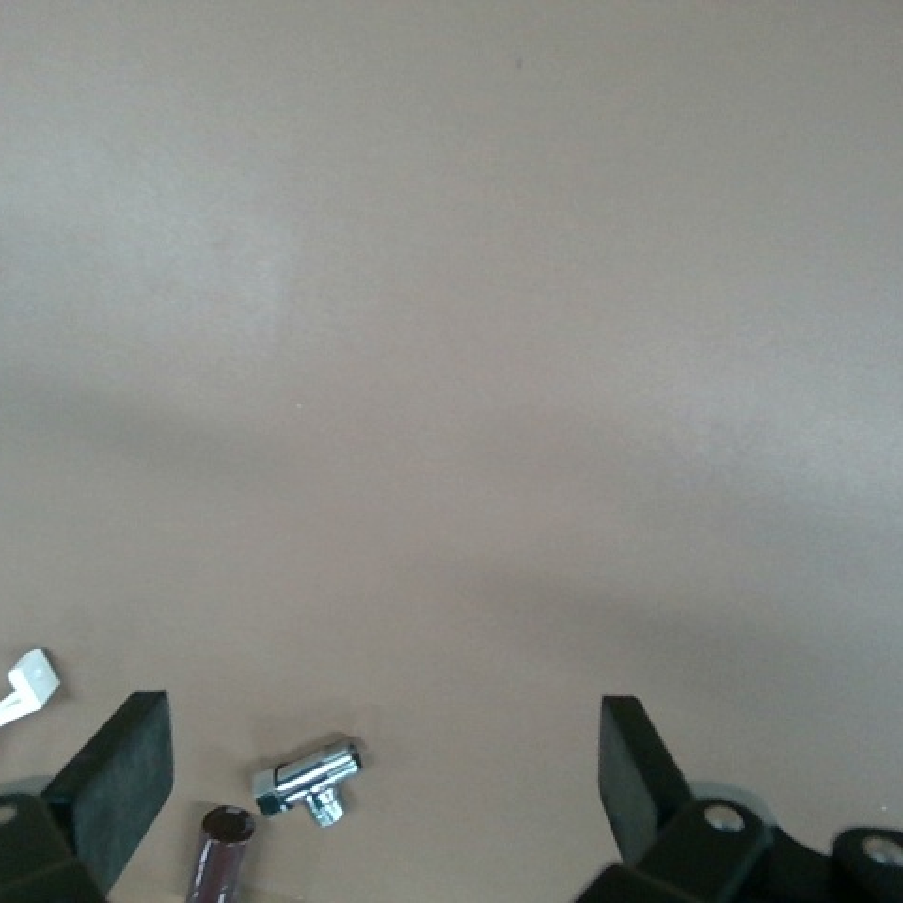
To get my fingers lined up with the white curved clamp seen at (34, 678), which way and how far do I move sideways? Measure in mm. Maybe 205 millimeters to the left.
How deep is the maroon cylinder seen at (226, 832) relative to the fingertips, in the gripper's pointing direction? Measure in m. 0.221 meters.
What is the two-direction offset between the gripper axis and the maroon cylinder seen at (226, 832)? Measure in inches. Move the gripper 4.0 inches to the left and 6.4 inches down.
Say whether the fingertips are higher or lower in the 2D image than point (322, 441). In the 2D image, the fingertips appear lower than point (322, 441).
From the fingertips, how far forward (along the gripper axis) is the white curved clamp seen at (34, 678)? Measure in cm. That'd be 22.2 centimeters.
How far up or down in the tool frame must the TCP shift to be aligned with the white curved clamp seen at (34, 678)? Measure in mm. It's 76 millimeters down.
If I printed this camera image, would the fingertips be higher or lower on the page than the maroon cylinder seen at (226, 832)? In the camera image, the fingertips appear higher than the maroon cylinder seen at (226, 832).
